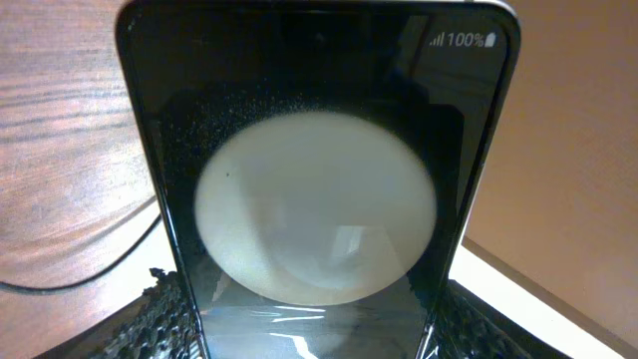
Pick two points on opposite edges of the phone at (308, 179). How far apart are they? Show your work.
Physical size ~ 7.3 cm
Edges: (153, 179), (478, 179)
Size in the image = 478 - 153 = 325 px
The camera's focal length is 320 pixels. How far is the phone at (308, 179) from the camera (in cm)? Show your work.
Depth = focal length * physical size / size in the image = 320 * 7.3 / 325 = 7.2 cm
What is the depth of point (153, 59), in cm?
6.1
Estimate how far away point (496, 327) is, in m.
0.07
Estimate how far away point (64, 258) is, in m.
0.23
